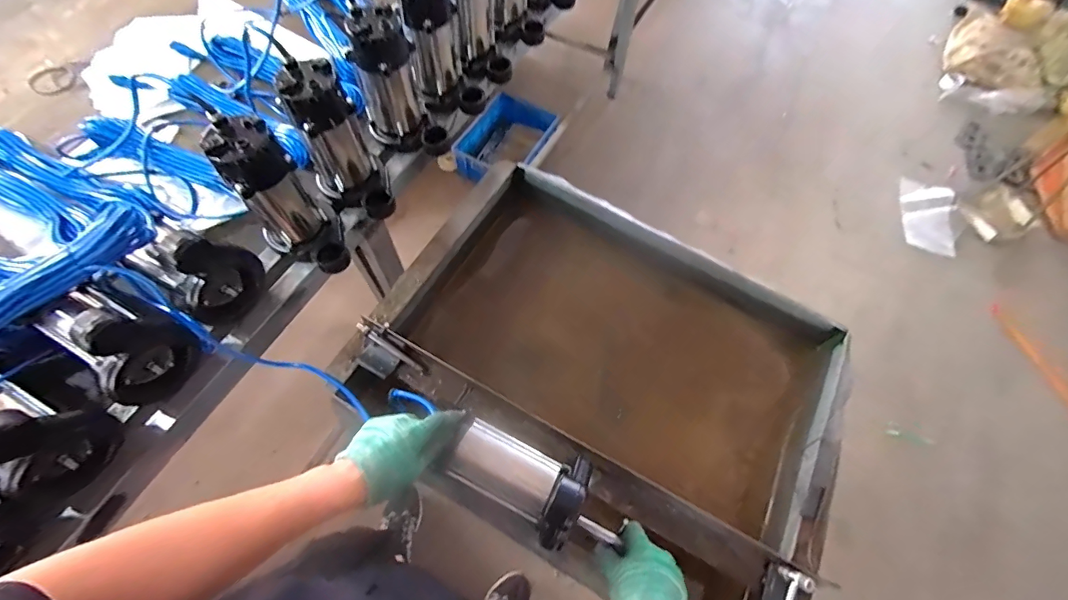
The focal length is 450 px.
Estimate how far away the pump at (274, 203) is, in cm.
70.4
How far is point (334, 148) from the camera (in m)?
0.700
